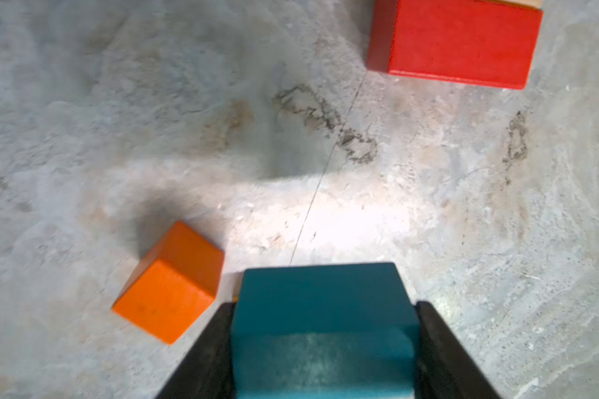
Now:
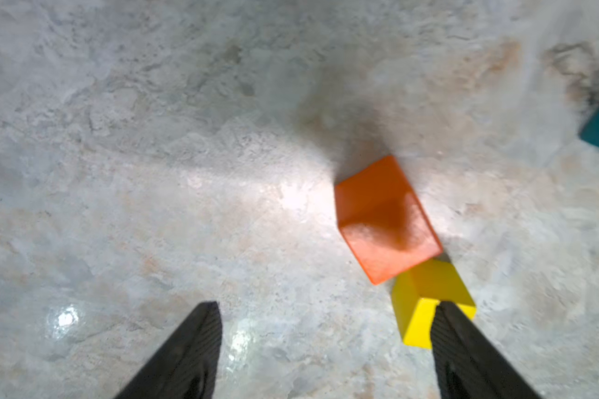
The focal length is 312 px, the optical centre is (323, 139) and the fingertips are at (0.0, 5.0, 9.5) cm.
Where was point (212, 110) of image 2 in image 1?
out of view
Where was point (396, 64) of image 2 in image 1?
[148, 148]
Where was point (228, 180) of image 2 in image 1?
[41, 286]
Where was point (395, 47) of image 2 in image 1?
[140, 135]
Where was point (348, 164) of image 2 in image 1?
[144, 239]
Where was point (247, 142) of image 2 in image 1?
[44, 250]
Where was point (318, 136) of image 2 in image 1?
[106, 225]
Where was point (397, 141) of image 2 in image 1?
[180, 207]
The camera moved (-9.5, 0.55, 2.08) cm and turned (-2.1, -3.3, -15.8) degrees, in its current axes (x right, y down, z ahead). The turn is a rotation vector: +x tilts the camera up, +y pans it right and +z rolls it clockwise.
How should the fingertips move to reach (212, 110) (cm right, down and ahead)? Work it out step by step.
In image 1: out of view, so can't triangulate
Depth ≈ 12.5 cm
Right of the camera = (x − centre x) × depth ÷ focal length = (212 − 323) × 12.5 ÷ 312 = -4.4 cm
Down from the camera = (y − centre y) × depth ÷ focal length = (110 − 139) × 12.5 ÷ 312 = -1.2 cm
Offset = (right, down, depth) − fingertips = (-4.4, -1.2, 12.5) − (0.0, 5.0, 9.5) = (-4.4, -6.2, 3.0) cm
Would the fingertips close on that exact spot? no
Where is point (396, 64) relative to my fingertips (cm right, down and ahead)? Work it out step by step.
In image 1: (148, 148)
Lens distortion: small
Corrected for the turn = (148, 148) rotated by (2.1, 3.3, 15.8) degrees = (176, 92)
Disparity in x = 176 − 396 = -220 px
Pixels from centre = 176 − 323 = -147 px
Depth = (focal length × move right − pixels from centre × move ahead) ÷ disparity = (312 × (-9.5) − (-147) × 2.08) ÷ (-220) = (-2964 − (-305.76)) ÷ (-220) = -2658.24 ÷ (-220) = 12.1 cm
Right of the camera ≈ 2.8 cm
Down from the camera ≈ -2.7 cm
Offset = (right, down, depth) − fingertips = (2.8, -2.7, 12.1) − (0.0, 5.0, 9.5) = (2.8, -7.7, 2.6) cm
Would the fingertips close on that exact spot? no
